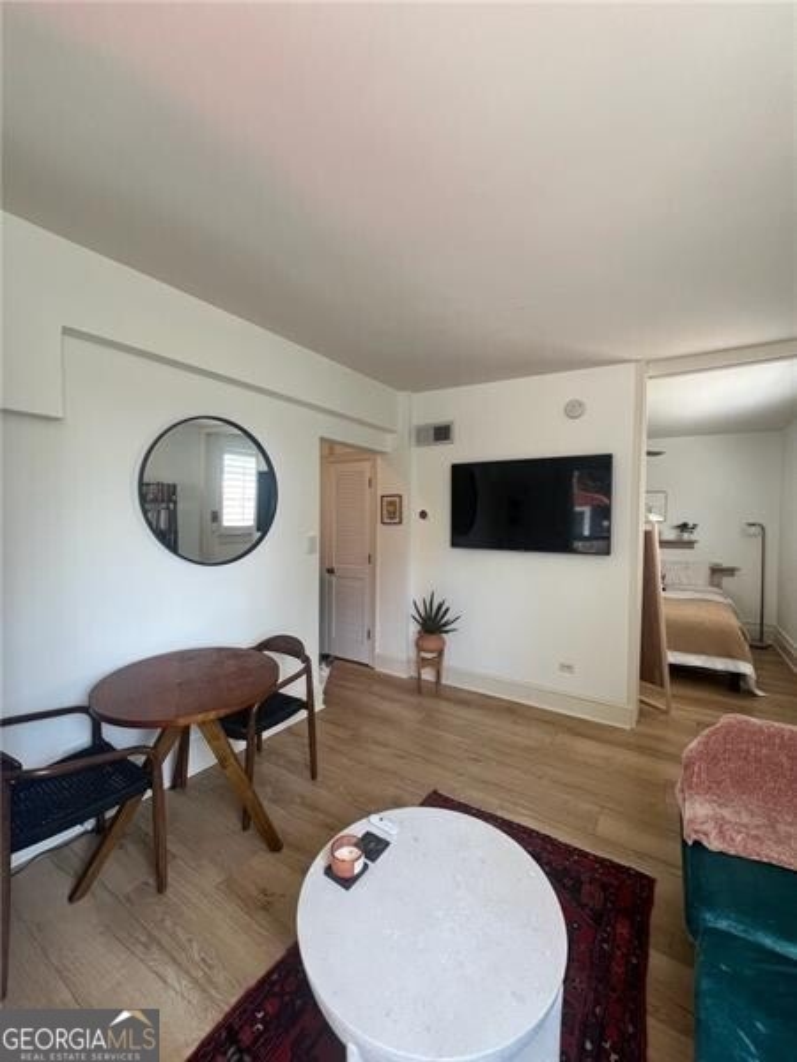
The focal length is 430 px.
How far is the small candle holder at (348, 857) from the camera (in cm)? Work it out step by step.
Edge pixels: (347, 833), (347, 881)
Physical span ≈ 13.8 cm
Span in the image = 881 - 833 = 48 px
Depth = focal length · physical span / span in the image = 430 · 13.8 / 48 = 123.6 cm
